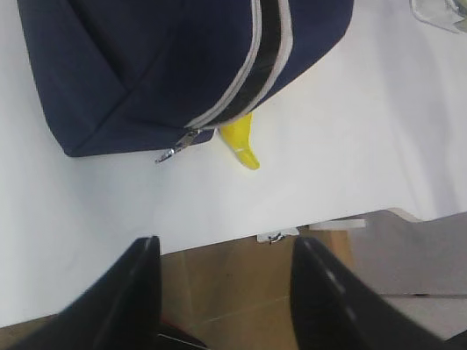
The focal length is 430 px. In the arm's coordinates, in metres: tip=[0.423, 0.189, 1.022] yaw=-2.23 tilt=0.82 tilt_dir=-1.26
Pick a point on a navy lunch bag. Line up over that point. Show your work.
Navy lunch bag: pixel (154, 52)
Where the gripper would land: (49, 271)
Gap right in the picture ≈ 0.008 m
Gap up in the picture ≈ 0.109 m
Picture right, in the arm's axes = (cos(yaw), sin(yaw)) = (cos(-2.23), sin(-2.23)) = (-0.612, -0.790)
Picture up, in the arm's axes = (-sin(yaw), cos(yaw)) = (0.790, -0.612)
Move = gap right × picture right + gap up × picture up = 0.008 × (-0.612, -0.790) + 0.109 × (0.790, -0.612) = (0.081, -0.073) m
New position = tip + move = (0.423, 0.189) + (0.081, -0.073) = (0.504, 0.116) m
Length of the move = √(0.081² + (-0.073)²) = 0.109 m
Lined up before the move (within 0.02 m)? 0.109 ≥ 0.02, so no
